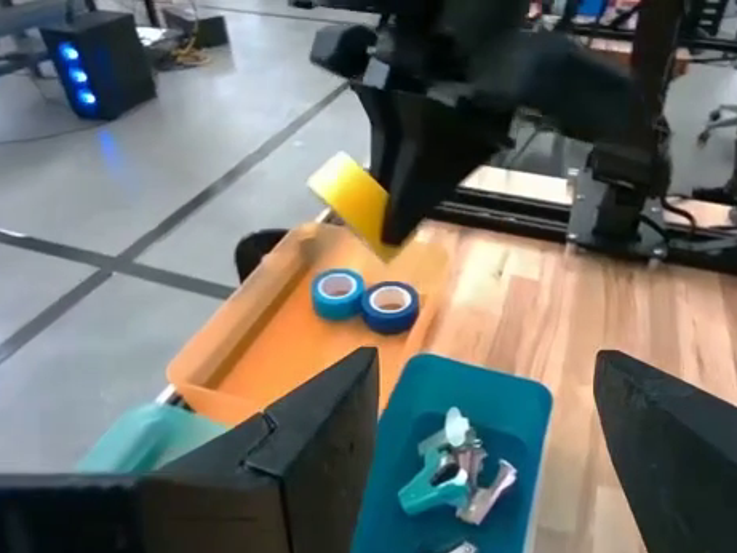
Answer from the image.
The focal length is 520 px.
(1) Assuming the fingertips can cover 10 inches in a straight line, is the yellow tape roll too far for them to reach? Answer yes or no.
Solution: no
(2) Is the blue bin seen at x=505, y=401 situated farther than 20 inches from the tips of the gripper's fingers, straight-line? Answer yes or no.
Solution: no
